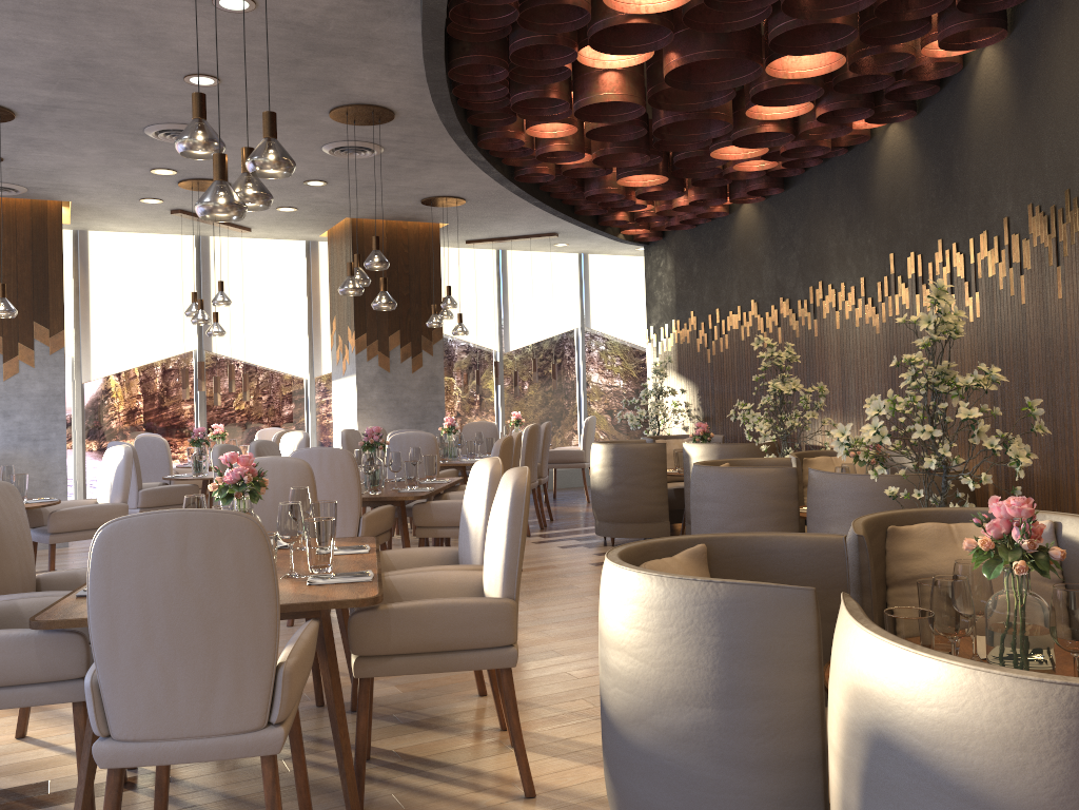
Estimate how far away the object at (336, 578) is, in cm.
300.3
